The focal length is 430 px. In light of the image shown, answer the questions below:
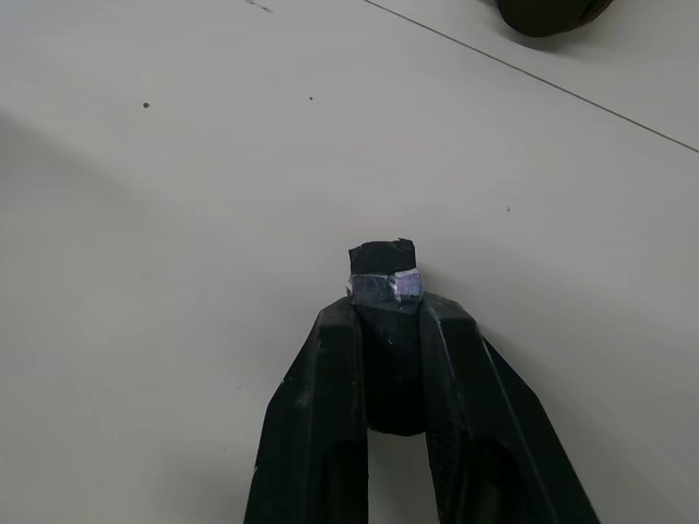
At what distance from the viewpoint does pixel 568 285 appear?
0.364ft

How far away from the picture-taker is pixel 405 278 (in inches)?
3.55

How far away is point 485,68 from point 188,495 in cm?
15.6

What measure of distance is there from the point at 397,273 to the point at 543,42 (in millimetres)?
118

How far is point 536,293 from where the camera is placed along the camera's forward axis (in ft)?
0.360

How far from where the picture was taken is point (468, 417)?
0.200 ft

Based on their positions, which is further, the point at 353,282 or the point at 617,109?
the point at 617,109

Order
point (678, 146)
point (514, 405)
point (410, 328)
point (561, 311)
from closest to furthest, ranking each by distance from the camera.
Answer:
1. point (514, 405)
2. point (410, 328)
3. point (561, 311)
4. point (678, 146)

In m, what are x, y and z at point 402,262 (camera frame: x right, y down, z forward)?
(0.013, 0.000, 0.094)

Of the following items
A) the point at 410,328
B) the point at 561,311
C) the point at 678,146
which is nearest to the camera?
the point at 410,328

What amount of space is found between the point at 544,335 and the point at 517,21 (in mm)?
111

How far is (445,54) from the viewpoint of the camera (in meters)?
0.153

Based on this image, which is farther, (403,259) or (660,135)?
(660,135)

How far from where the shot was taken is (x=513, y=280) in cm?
11.1

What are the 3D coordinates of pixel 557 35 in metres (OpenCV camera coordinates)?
(0.077, -0.082, 0.153)

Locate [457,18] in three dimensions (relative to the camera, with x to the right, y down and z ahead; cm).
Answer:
(4.2, -9.2, 15.9)

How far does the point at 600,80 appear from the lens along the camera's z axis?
0.145 m

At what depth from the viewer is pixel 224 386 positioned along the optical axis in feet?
0.337

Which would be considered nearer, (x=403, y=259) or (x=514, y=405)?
(x=514, y=405)

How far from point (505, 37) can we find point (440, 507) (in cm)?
15.4

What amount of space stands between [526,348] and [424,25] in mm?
124

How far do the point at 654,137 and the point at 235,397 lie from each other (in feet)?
0.487

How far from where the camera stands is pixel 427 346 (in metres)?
0.079
